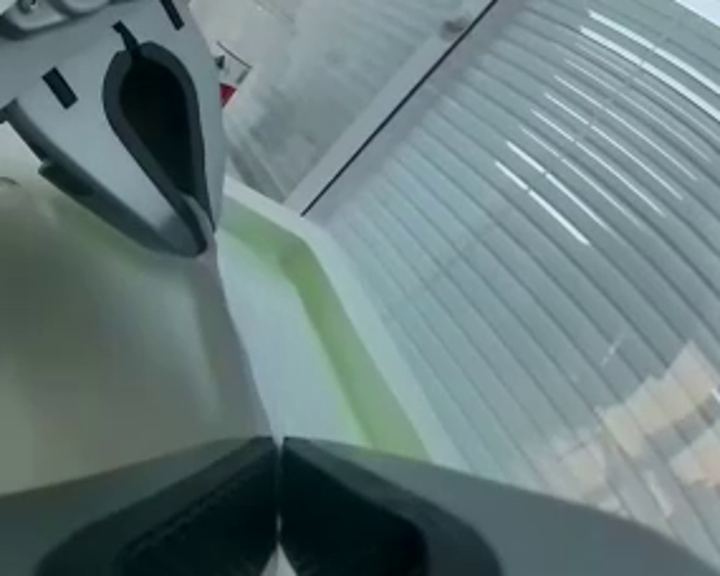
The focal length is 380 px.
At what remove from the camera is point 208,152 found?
6.00 inches

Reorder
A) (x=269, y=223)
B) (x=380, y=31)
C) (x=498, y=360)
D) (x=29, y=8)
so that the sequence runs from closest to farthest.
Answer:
(x=29, y=8), (x=269, y=223), (x=498, y=360), (x=380, y=31)

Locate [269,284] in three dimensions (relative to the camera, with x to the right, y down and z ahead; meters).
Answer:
(-0.070, -0.002, 0.290)

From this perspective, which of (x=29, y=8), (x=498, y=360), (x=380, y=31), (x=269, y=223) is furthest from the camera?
(x=380, y=31)

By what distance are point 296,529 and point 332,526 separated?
0.067ft

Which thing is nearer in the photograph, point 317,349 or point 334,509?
point 334,509

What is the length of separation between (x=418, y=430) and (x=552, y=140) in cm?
26.9

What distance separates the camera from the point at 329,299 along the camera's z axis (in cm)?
28.4

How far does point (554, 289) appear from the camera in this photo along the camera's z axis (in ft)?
1.024

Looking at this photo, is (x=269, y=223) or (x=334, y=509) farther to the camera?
(x=269, y=223)

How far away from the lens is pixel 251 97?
54.4cm

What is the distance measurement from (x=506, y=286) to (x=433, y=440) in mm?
154

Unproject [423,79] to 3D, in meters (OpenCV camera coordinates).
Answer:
(0.071, -0.212, 0.365)

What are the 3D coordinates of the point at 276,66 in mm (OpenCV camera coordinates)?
(-119, -342, 523)

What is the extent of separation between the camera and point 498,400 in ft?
1.064

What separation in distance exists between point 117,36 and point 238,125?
49.4cm

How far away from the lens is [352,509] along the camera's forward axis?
3.07 inches

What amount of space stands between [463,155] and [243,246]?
0.231 metres

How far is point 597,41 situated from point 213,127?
35.7 cm

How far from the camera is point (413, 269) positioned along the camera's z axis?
0.385m

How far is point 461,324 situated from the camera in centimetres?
35.3

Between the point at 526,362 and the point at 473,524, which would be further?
the point at 526,362

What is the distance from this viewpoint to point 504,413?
0.320 metres
